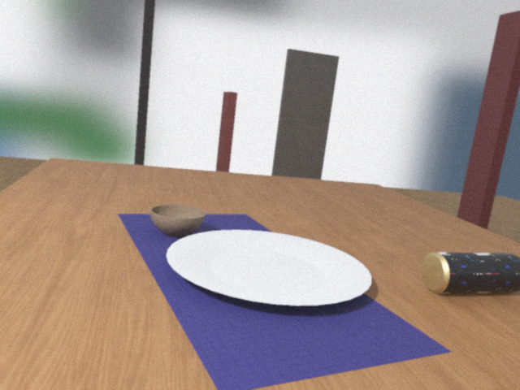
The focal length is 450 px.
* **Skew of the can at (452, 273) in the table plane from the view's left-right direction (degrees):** 17°
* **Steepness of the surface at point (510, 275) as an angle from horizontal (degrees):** 76°
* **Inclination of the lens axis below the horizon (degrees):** 11°
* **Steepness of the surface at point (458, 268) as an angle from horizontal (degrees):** 56°
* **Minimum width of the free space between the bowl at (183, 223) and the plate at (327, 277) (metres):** 0.018 meters
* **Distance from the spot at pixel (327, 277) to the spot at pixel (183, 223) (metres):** 0.222 meters
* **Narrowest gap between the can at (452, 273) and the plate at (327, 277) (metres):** 0.076 meters
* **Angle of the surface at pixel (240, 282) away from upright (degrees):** 89°
